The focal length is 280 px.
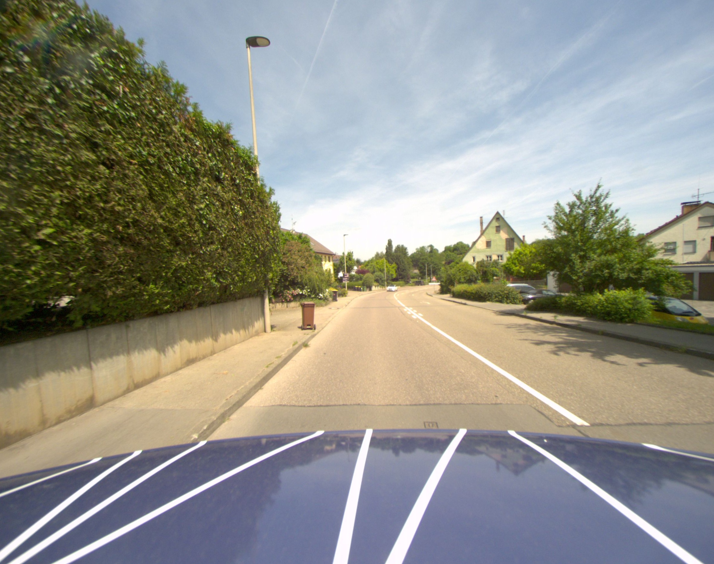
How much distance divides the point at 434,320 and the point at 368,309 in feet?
25.0

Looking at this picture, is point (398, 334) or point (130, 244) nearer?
point (130, 244)

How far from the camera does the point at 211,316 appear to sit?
578 cm

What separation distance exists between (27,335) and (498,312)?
45.5ft

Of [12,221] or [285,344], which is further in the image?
[285,344]

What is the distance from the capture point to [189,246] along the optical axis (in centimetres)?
456

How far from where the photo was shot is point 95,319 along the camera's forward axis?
3360mm

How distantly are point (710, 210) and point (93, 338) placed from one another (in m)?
50.2

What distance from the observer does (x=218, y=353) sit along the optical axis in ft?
19.7

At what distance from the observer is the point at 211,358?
5762 mm

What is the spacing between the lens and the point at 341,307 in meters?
20.5

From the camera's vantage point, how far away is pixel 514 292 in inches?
749

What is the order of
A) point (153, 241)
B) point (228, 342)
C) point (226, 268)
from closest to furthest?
point (153, 241) → point (226, 268) → point (228, 342)

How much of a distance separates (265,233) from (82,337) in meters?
4.67

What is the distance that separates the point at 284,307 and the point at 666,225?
1744 inches

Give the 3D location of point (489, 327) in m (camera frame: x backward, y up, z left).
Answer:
(-8.52, -1.46, -4.22)

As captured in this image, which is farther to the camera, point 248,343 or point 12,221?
point 248,343

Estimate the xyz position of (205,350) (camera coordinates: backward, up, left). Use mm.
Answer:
(-5570, -1358, 2971)

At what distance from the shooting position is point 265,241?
24.5 feet

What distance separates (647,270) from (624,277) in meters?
0.98

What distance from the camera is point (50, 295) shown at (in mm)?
2785

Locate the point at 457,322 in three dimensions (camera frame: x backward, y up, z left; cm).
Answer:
(-1011, -151, -378)

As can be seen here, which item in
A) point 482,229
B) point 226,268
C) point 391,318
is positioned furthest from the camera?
point 482,229
